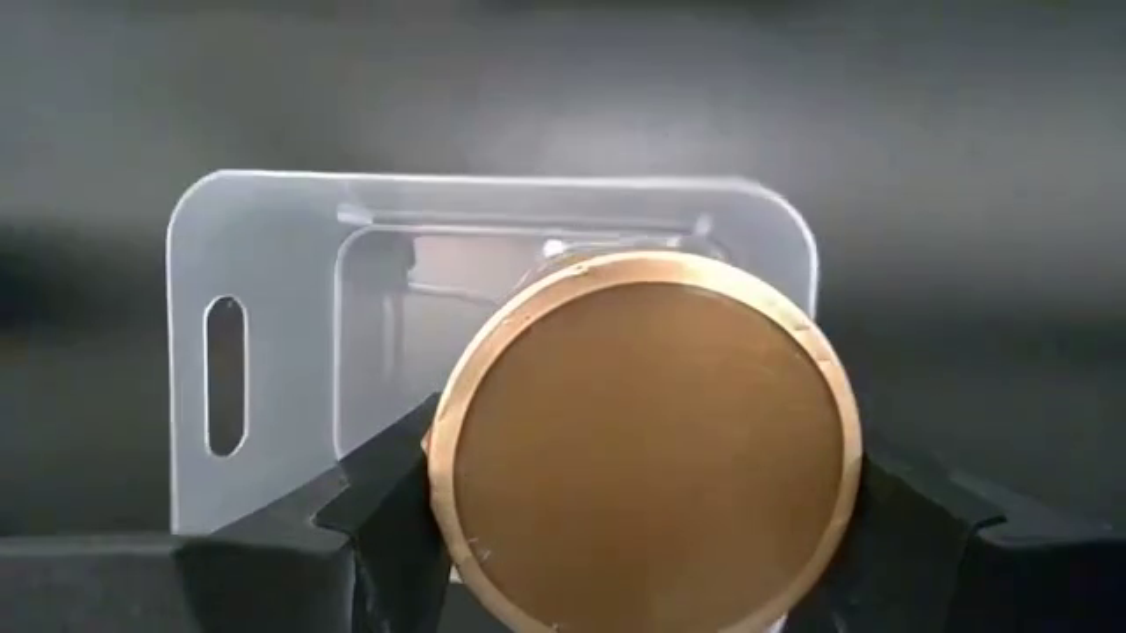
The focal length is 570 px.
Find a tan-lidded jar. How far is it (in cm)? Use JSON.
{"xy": [643, 449], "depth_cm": 8.0}
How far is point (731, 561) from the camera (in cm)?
8.1
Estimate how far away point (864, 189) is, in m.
0.222
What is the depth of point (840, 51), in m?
0.219
